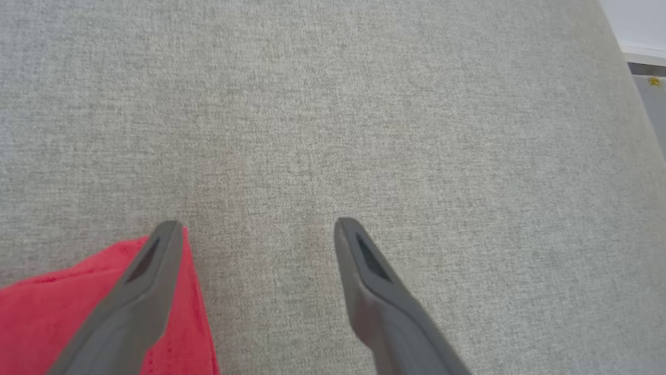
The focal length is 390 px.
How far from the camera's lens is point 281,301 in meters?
0.129

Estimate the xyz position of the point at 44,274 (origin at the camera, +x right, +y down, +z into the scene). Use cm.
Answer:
(-8.8, 2.6, 10.3)

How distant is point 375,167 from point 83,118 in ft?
0.365

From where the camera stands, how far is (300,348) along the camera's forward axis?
12.7cm

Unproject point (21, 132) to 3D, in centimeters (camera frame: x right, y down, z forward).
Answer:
(-10.4, -1.9, 11.5)

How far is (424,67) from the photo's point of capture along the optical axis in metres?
0.192

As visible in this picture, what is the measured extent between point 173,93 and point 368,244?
93 mm

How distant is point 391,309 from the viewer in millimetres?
81

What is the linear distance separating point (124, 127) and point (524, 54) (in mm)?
204

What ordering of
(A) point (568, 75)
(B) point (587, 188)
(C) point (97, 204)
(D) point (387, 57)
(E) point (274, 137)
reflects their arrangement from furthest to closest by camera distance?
1. (A) point (568, 75)
2. (B) point (587, 188)
3. (D) point (387, 57)
4. (E) point (274, 137)
5. (C) point (97, 204)

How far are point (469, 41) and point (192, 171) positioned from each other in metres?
0.156

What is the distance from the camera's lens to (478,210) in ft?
0.574

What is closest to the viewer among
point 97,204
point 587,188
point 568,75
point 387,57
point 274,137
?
point 97,204

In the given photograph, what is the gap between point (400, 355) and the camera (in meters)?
0.071

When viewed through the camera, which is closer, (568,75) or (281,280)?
(281,280)

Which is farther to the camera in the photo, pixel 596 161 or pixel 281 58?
pixel 596 161

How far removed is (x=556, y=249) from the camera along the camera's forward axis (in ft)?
0.609

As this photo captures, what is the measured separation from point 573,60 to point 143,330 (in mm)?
264

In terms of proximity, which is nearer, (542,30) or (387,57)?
(387,57)

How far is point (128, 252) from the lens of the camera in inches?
4.43

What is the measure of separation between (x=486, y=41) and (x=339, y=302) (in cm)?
15.9

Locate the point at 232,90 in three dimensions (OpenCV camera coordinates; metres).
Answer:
(-0.039, -0.038, 0.149)

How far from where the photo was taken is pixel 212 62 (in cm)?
15.0
